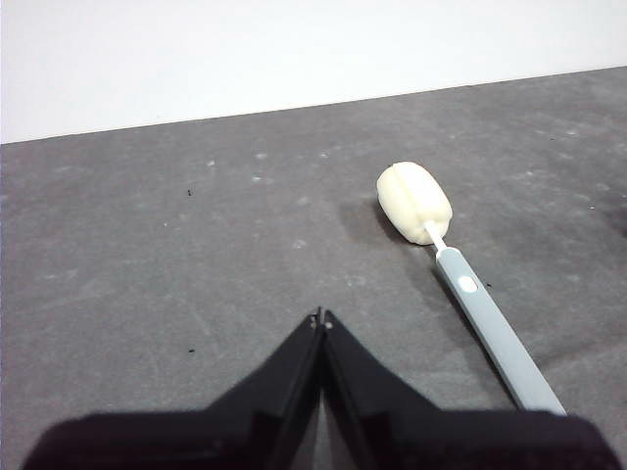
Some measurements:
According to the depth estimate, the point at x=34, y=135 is 68.0 centimetres from the camera.
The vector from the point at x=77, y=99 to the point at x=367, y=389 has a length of 73.0 centimetres.
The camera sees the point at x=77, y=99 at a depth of 66.9 centimetres.
